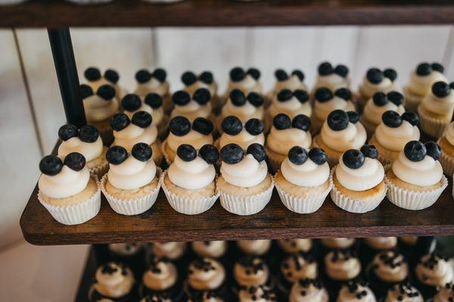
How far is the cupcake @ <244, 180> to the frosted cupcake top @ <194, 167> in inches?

1.7 inches

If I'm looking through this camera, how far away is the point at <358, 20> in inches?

20.0 inches

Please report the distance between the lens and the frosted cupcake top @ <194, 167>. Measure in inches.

23.7 inches

